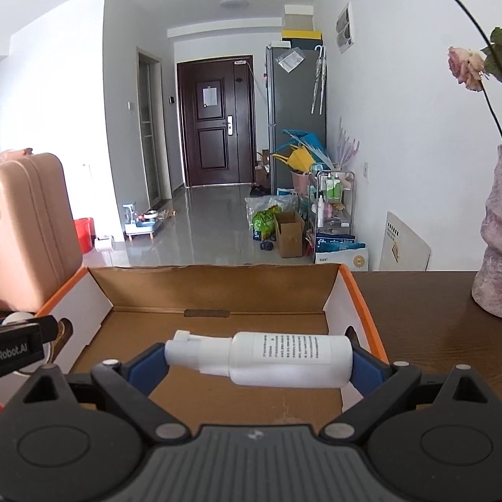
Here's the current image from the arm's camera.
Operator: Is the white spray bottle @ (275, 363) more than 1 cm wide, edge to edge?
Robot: Yes.
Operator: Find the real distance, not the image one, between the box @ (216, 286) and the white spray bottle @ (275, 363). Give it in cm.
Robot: Approx. 22.6 cm.
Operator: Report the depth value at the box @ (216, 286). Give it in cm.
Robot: Approx. 33.9 cm.
